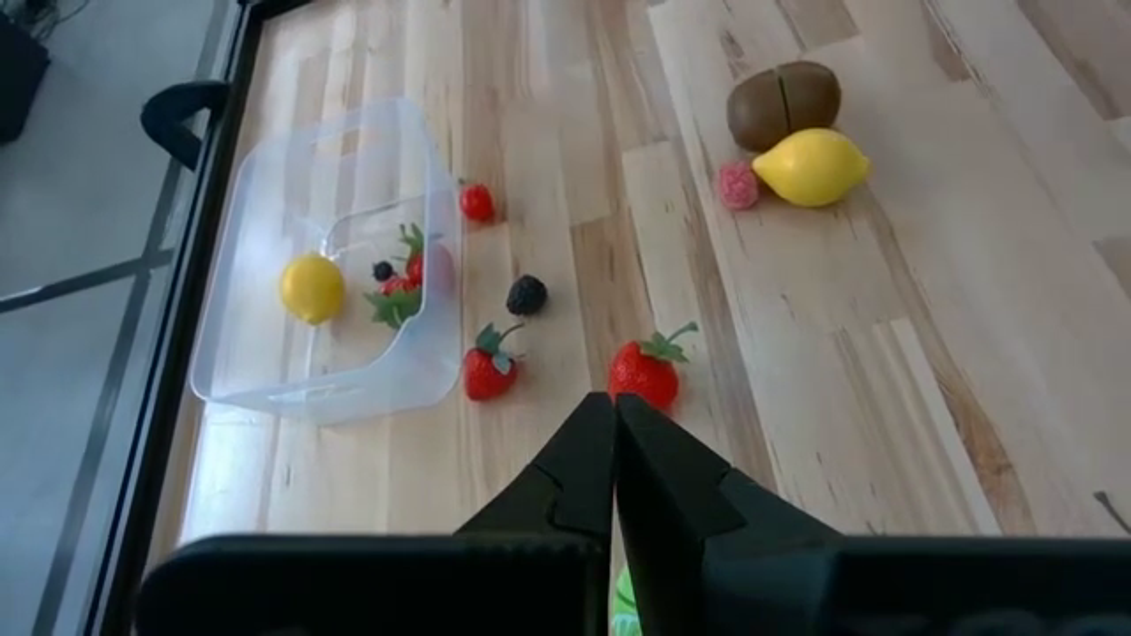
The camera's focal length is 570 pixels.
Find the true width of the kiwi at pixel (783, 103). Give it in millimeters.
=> 39
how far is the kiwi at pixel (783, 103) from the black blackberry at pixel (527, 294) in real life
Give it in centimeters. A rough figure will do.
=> 19
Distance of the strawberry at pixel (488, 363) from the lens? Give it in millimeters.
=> 336
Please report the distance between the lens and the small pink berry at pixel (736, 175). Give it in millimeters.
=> 341
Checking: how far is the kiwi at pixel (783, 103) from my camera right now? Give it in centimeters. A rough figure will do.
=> 33
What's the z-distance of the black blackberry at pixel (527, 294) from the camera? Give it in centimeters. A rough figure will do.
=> 35
